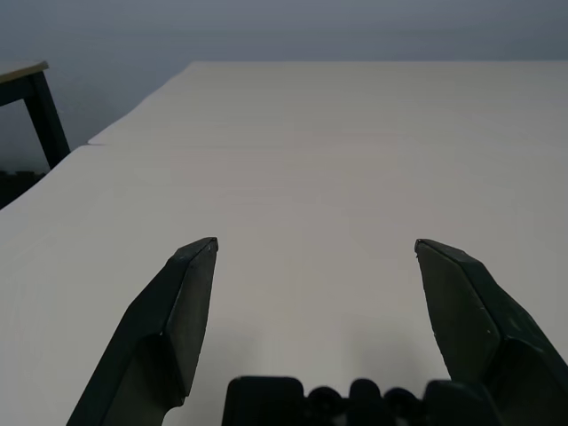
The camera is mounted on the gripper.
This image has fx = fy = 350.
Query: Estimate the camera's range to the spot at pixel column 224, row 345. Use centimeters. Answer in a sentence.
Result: Relative to the camera, the spot at pixel column 224, row 345 sits at a depth of 18.6cm.
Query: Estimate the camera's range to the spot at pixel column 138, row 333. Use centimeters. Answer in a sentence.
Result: Relative to the camera, the spot at pixel column 138, row 333 sits at a depth of 7.3cm.
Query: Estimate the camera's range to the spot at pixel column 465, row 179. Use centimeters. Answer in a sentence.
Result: Relative to the camera, the spot at pixel column 465, row 179 sits at a depth of 33.6cm.
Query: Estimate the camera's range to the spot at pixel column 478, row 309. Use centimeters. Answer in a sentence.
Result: Relative to the camera, the spot at pixel column 478, row 309 sits at a depth of 8.1cm.
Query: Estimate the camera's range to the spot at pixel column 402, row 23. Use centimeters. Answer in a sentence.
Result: Relative to the camera, the spot at pixel column 402, row 23 sits at a depth of 84.0cm.
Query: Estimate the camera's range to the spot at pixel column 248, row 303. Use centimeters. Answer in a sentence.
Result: Relative to the camera, the spot at pixel column 248, row 303 sits at a depth of 21.1cm.
